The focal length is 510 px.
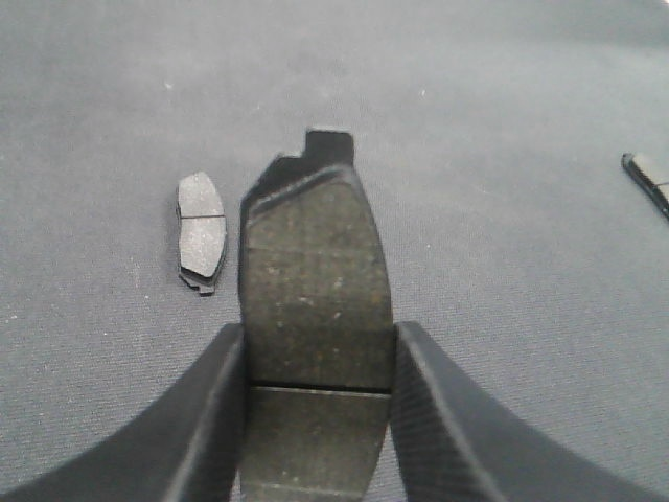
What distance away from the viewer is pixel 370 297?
11.7 cm

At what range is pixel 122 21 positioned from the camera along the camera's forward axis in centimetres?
55.1

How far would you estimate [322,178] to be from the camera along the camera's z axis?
115 mm

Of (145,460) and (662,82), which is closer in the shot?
(145,460)

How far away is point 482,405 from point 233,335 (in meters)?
0.06

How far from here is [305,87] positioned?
544 millimetres

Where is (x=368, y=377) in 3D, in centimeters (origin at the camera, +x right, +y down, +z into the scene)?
(1.1, 3.4, 11.9)

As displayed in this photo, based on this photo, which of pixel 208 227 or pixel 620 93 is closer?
pixel 208 227

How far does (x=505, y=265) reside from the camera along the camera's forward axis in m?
0.45

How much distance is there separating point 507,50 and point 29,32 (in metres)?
0.56

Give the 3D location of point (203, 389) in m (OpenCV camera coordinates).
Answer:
(-0.020, 0.028, 0.091)

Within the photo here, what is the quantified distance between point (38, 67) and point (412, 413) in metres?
0.50

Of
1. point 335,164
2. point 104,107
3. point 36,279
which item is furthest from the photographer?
point 104,107

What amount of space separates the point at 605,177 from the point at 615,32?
0.38 meters

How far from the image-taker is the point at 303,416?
12.0cm

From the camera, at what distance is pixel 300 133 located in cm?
49.9

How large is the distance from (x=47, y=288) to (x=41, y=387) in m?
0.07

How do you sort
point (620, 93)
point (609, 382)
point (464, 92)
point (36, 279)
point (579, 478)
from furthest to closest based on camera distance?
point (620, 93) → point (464, 92) → point (609, 382) → point (36, 279) → point (579, 478)

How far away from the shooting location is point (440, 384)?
0.09 m

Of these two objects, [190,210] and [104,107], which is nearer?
[190,210]

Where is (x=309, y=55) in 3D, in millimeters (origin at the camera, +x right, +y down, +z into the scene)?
(-11, -196, 584)

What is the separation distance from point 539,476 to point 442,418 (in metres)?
0.02

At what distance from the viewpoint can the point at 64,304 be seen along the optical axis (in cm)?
34.4
